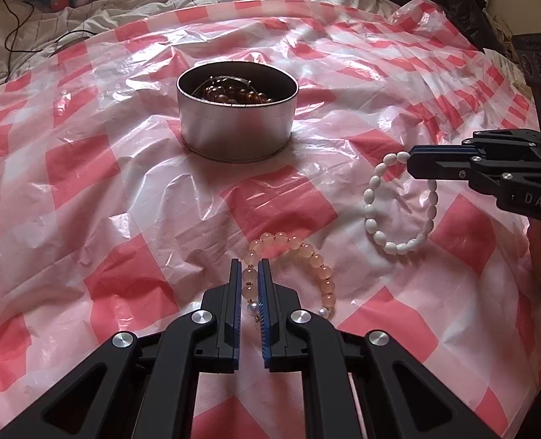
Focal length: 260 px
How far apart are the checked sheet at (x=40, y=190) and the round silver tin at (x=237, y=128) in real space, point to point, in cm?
Roughly 15.2cm in a straight line.
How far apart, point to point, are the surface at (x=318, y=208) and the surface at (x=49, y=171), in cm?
~19.6cm
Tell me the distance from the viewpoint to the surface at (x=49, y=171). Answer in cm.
It's about 13.3cm away.
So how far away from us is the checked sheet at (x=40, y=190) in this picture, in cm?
I'd estimate 12.6cm.
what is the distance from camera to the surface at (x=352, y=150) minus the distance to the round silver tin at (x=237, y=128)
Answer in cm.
Looks like 2.5cm.
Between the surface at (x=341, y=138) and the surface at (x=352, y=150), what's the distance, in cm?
Best guess: 1.8cm.
